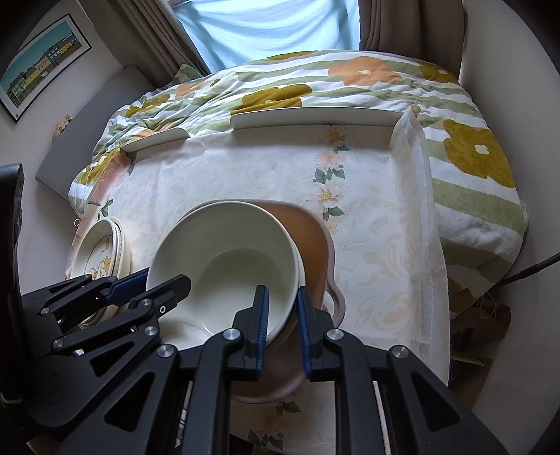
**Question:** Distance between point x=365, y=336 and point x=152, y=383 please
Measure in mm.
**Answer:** That's roughly 163 mm.

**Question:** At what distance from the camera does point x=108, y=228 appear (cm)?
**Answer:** Somewhere near 27 cm.

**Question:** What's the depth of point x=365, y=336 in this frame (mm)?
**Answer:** Its depth is about 159 mm.

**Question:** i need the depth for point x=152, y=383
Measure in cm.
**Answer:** Roughly 5 cm from the viewpoint.

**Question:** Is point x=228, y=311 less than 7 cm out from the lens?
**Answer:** no

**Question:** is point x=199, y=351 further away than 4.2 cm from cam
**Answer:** yes

